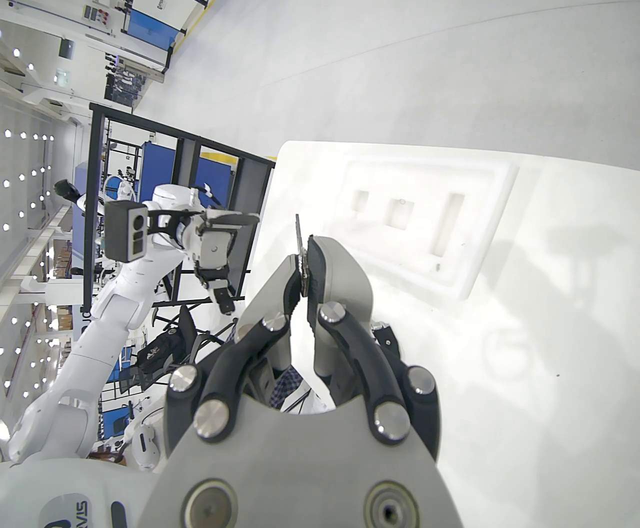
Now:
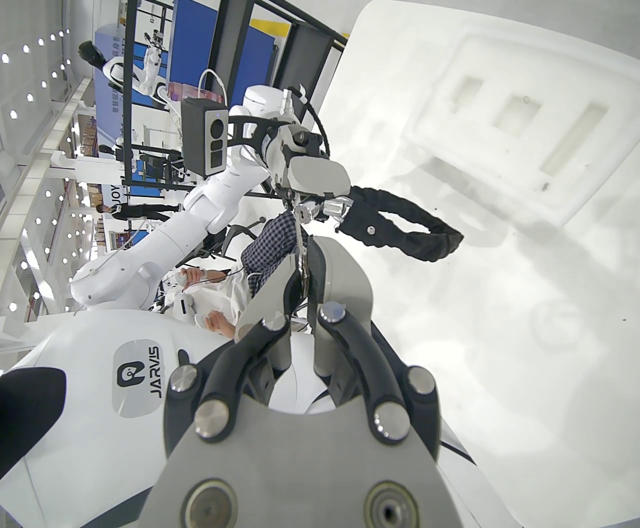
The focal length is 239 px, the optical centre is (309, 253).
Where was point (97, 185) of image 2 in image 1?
[68, 307]
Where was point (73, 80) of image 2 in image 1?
[51, 209]
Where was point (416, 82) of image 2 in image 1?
[327, 196]
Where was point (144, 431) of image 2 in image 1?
out of view
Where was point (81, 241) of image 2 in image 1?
[45, 369]
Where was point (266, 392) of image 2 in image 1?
on the gripper
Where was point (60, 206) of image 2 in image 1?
[25, 332]
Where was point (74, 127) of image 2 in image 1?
[48, 252]
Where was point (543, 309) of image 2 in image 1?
[481, 382]
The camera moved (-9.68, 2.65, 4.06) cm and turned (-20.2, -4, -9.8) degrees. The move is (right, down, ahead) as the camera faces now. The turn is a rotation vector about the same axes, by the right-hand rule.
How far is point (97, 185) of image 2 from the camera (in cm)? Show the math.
Same point in image 1: (68, 307)
Lens distortion: too large to triangulate
Estimated depth ~ 509.7 cm
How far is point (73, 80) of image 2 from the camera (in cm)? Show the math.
Same point in image 1: (51, 209)
Lens distortion: too large to triangulate
Estimated depth ~ 463.4 cm
